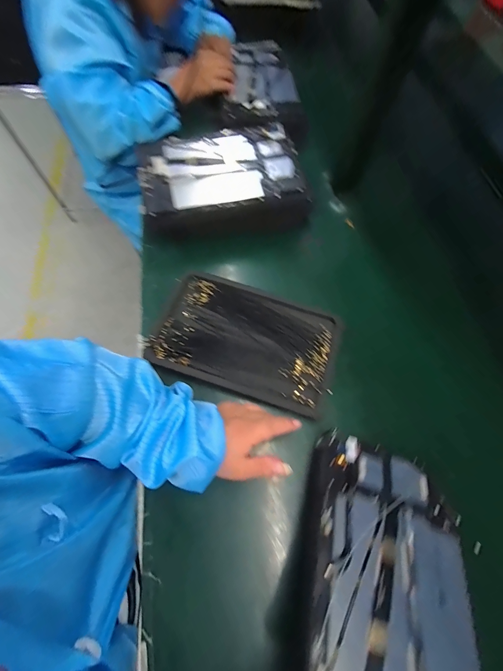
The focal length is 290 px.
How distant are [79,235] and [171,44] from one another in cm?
102.8

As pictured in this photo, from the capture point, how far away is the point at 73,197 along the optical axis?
1361 mm

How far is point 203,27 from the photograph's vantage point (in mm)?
688

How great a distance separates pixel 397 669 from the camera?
0.23m

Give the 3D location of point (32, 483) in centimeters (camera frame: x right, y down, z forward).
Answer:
(-15.8, 10.7, 21.0)

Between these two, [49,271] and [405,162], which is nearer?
[405,162]

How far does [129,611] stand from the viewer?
277 mm

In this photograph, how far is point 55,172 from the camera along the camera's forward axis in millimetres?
1360

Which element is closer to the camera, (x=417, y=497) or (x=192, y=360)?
(x=417, y=497)

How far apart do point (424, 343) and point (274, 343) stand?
427 millimetres

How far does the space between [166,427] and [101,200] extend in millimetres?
731

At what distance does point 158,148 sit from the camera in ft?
1.50

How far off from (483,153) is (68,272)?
1706 mm

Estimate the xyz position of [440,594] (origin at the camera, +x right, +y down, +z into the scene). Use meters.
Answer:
(0.172, 0.236, 0.266)

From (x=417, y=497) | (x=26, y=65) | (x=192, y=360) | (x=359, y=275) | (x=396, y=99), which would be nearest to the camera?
(x=417, y=497)

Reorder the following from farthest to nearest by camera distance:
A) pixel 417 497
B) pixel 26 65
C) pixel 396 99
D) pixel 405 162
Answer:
pixel 26 65 → pixel 405 162 → pixel 396 99 → pixel 417 497

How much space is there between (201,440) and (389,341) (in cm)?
53.5

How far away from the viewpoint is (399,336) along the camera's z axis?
671 mm

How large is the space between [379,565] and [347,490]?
6.4 centimetres

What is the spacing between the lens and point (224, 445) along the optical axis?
0.998ft

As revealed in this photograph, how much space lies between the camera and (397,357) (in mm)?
665

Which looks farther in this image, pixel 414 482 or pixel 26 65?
pixel 26 65

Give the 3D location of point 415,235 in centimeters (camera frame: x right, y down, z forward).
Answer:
(36.0, -21.9, 64.0)
